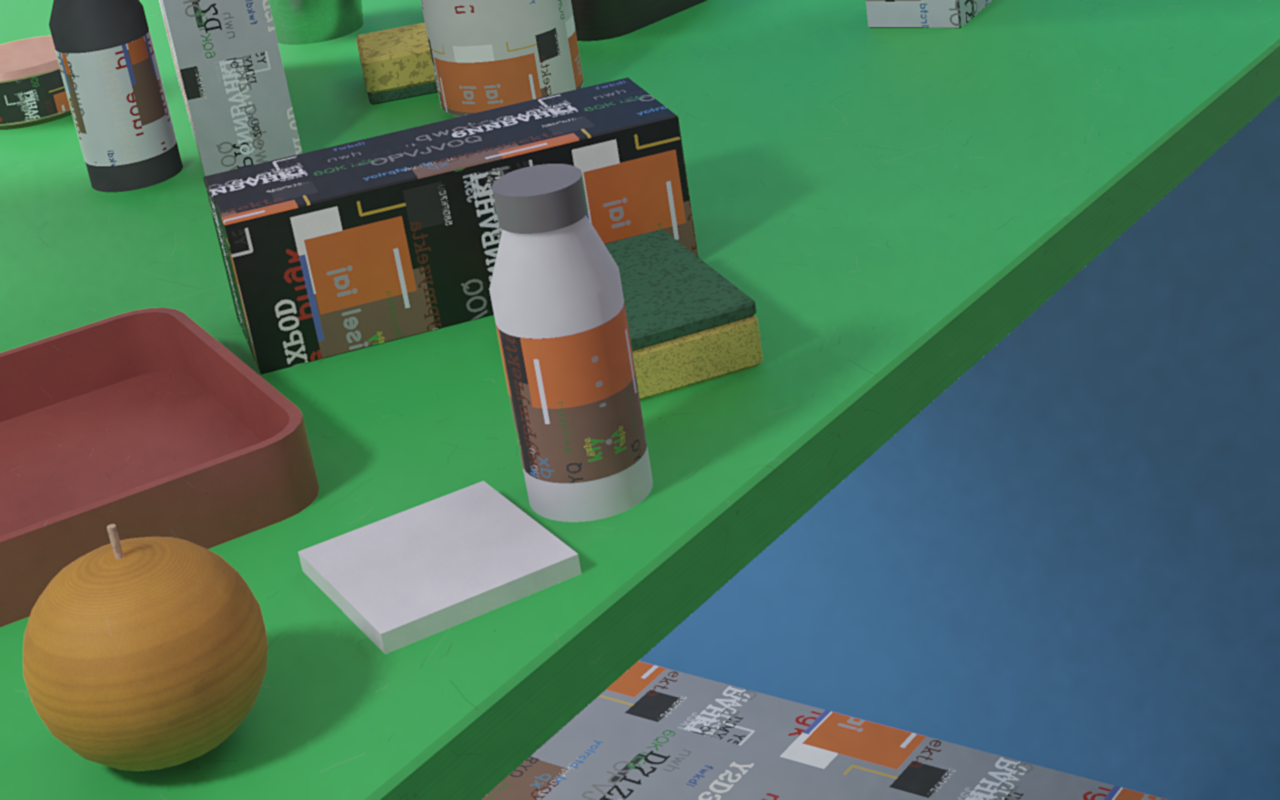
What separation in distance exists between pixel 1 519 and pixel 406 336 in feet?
0.624

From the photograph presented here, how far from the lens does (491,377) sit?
0.858 meters

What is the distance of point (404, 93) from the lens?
1.228 metres

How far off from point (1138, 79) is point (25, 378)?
558 mm

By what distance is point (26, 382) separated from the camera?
88.2cm

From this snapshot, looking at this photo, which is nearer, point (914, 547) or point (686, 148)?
point (686, 148)

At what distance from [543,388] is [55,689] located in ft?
0.633

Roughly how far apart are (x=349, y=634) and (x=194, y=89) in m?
0.508

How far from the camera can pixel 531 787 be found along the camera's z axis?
6.705ft

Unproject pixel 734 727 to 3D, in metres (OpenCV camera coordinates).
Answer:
(0.092, 0.317, 2.085)

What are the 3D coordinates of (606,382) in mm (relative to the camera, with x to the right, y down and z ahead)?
(-11, -6, 720)

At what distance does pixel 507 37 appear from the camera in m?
1.136

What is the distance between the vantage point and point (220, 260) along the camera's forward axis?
1029 millimetres

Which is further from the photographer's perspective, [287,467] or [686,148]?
[686,148]

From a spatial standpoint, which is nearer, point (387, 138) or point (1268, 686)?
point (387, 138)

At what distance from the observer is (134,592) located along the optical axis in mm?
607

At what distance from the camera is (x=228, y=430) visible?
2.760 feet
